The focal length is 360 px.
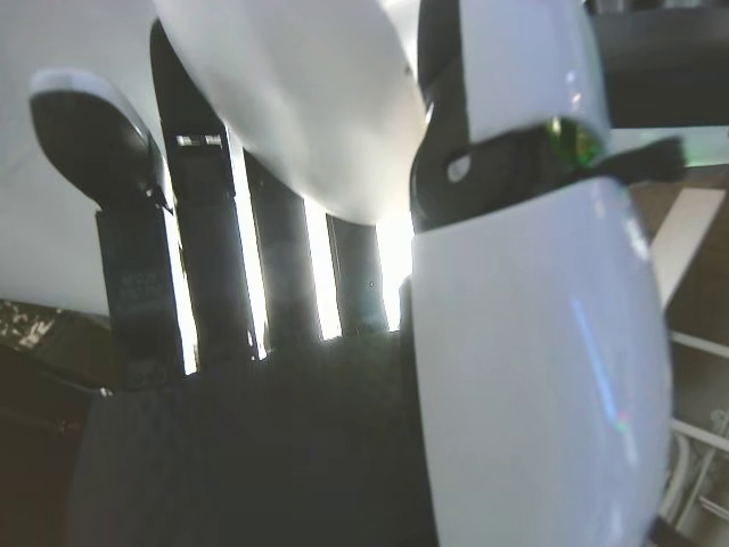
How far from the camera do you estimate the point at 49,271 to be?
0.348 meters

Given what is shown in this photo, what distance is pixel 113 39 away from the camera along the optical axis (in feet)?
1.119

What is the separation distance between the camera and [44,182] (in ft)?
1.081

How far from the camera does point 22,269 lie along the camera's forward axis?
0.334 metres

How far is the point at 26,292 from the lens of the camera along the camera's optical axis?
0.340 m

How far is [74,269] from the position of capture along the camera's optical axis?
361 mm

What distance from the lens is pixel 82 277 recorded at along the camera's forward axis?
367 mm

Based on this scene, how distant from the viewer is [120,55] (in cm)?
34.9

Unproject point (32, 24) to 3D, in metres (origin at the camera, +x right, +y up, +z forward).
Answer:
(-0.293, 0.227, 0.295)

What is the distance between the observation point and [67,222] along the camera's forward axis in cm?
34.9

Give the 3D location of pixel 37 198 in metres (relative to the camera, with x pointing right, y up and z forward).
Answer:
(-0.314, 0.082, 0.328)

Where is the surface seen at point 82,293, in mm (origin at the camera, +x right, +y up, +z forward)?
(-302, -9, 371)
